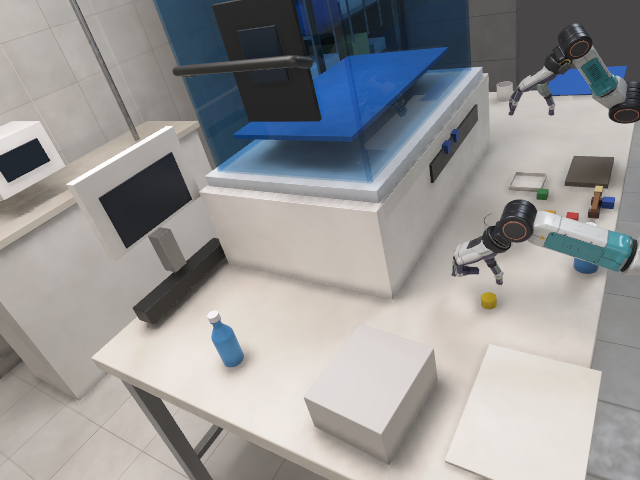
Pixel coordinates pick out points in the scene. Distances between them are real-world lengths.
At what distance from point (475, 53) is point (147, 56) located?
2.249 meters

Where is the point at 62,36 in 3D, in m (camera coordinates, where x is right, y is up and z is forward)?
(-1.454, 1.149, 2.655)

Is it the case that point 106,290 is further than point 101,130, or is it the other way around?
point 101,130

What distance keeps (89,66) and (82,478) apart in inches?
87.90

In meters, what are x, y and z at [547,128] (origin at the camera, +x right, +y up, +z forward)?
(0.902, 0.442, 1.863)

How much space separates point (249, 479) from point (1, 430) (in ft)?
4.465

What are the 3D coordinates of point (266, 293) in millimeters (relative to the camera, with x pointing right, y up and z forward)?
(-159, -159, 1398)

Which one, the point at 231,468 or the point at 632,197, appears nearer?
the point at 231,468

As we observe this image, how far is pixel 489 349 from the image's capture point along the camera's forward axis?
3.417 ft

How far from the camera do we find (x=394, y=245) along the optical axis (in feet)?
3.980

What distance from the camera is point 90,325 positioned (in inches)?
90.72

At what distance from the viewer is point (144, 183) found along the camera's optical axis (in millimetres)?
1286

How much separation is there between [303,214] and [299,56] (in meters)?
0.413

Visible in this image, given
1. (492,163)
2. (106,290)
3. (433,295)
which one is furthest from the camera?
(106,290)

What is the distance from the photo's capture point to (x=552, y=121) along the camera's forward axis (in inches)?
74.93

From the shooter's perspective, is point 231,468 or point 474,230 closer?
point 474,230

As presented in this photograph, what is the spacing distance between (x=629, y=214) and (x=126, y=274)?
2.691m

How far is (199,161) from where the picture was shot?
9.000 feet

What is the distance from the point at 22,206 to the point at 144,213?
1.242m

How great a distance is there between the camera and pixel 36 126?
2020mm

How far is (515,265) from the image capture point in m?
1.257

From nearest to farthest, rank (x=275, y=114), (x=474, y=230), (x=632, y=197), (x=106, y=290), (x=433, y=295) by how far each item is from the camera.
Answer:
(x=275, y=114) → (x=433, y=295) → (x=474, y=230) → (x=106, y=290) → (x=632, y=197)

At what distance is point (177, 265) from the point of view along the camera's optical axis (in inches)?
56.57
